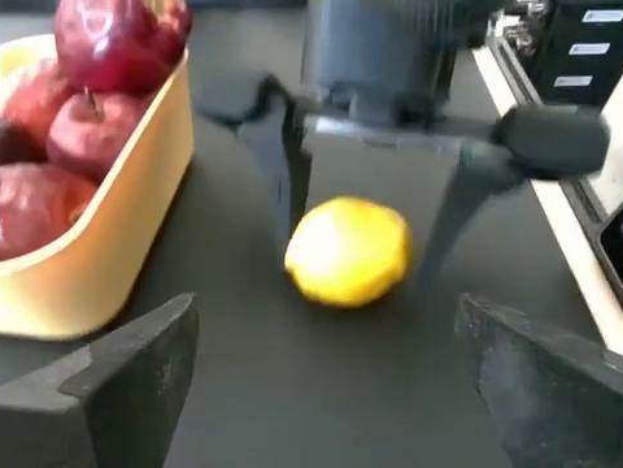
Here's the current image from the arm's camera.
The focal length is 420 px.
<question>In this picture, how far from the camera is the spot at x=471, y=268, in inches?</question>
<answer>Around 10.2 inches</answer>
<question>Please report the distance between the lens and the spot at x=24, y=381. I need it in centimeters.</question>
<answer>Around 6.0 centimeters</answer>
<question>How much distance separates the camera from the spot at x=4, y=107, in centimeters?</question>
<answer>Around 24.0 centimeters</answer>
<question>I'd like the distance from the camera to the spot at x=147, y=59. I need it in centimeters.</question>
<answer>Around 23.0 centimeters</answer>
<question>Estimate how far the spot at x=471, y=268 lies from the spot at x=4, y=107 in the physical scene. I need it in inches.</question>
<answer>Around 11.7 inches</answer>
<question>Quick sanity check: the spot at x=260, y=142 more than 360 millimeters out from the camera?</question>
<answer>No</answer>
